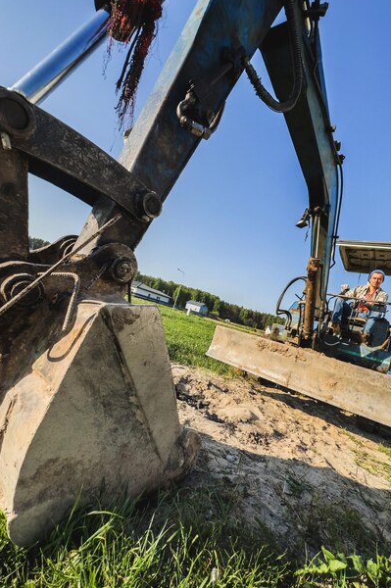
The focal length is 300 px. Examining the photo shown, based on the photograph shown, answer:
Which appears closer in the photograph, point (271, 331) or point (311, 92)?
point (311, 92)

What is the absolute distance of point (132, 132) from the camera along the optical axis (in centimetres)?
157

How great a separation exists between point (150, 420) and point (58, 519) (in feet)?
1.52

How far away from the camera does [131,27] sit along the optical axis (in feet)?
5.27

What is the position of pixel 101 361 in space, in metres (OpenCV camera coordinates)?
(-0.36, 0.26, 1.13)

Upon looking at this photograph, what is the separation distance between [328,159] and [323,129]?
0.46 meters

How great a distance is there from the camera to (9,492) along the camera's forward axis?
0.95 m

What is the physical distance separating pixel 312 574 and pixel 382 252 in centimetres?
591

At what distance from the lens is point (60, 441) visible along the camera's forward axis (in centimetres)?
103

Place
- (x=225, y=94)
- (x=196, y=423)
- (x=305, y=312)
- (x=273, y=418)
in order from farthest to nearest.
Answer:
(x=305, y=312)
(x=273, y=418)
(x=196, y=423)
(x=225, y=94)

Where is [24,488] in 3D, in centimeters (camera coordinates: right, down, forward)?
(-55, 63, 95)

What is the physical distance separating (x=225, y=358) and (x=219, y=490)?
3312mm

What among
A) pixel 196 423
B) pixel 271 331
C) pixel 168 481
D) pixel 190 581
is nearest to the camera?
pixel 190 581

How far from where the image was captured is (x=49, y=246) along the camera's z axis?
5.56 ft

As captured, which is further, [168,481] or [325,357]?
[325,357]

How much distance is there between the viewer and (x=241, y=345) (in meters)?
4.86

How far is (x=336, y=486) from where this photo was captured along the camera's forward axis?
2.24 metres

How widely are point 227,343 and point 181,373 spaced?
44.5 inches

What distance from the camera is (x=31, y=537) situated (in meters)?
1.01

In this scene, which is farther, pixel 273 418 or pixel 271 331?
pixel 271 331

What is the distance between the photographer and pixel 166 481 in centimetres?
149

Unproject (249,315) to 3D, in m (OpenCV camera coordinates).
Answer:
(11.75, 4.66, 65.24)

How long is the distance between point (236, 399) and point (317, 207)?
3.01 metres
